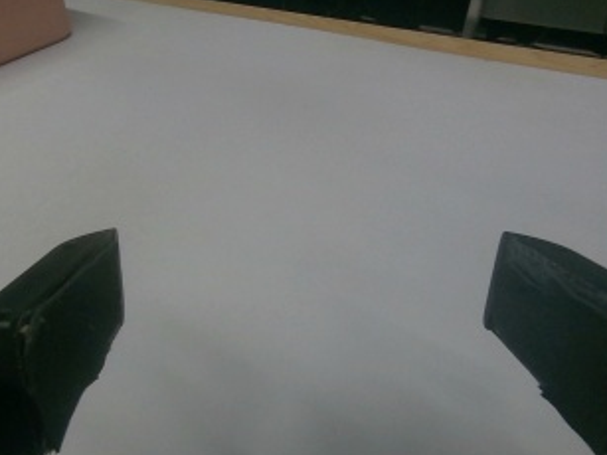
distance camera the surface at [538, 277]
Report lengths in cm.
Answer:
Close to 8.1 centimeters.
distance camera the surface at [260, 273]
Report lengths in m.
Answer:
Looks like 0.208 meters.
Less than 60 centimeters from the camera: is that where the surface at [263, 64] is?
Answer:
Yes.
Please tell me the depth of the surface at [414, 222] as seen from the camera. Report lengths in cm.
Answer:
Close to 23.6 centimeters.
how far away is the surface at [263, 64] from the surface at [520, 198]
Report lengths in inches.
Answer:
Looks like 9.6 inches.
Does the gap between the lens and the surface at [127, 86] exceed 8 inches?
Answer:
Yes.
